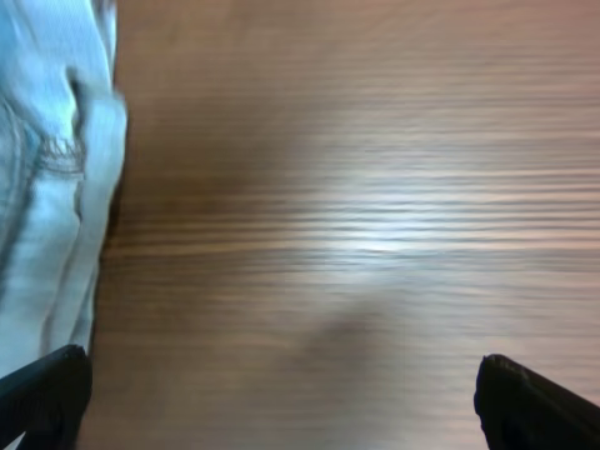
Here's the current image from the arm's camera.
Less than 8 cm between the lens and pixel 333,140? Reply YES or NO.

NO

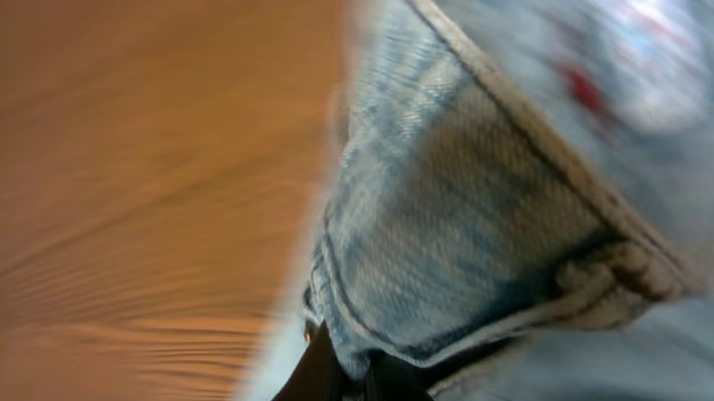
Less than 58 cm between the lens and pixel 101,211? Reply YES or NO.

YES

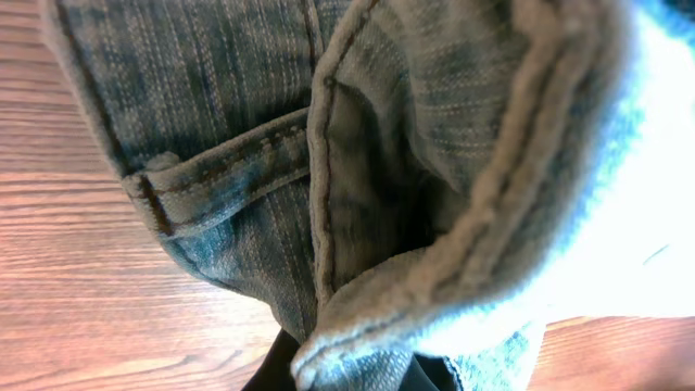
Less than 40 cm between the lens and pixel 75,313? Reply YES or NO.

YES

